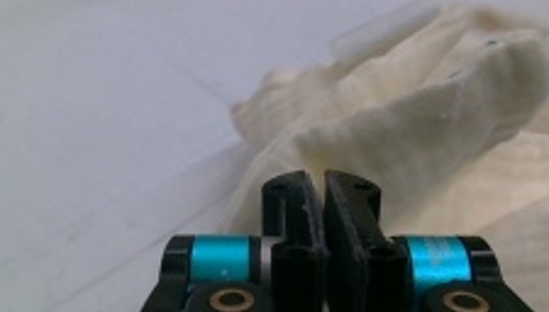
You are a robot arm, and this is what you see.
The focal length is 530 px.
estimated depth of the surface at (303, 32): 12.0 inches
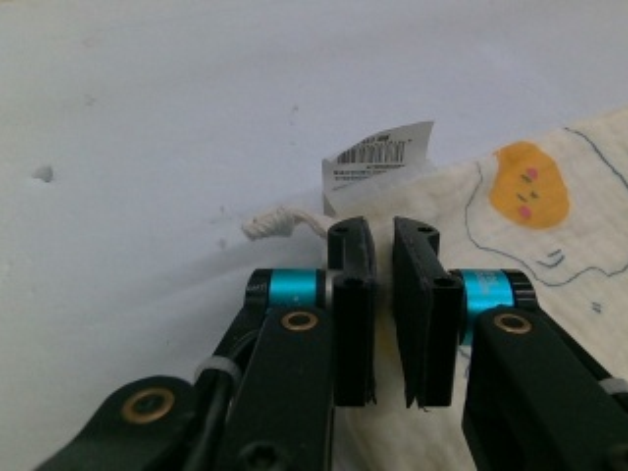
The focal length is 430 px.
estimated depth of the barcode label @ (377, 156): 5.1 inches
